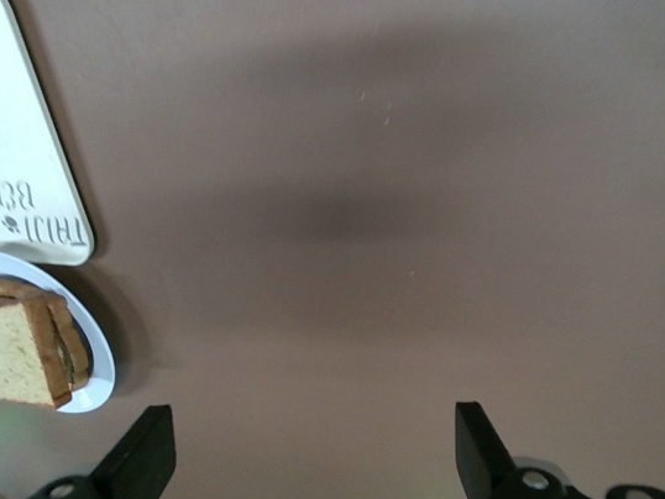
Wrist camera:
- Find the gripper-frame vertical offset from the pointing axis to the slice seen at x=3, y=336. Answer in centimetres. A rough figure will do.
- down by 7 centimetres
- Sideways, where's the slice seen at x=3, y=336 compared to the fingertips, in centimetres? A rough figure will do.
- left by 32 centimetres
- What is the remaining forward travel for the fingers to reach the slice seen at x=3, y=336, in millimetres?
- approximately 297 millimetres
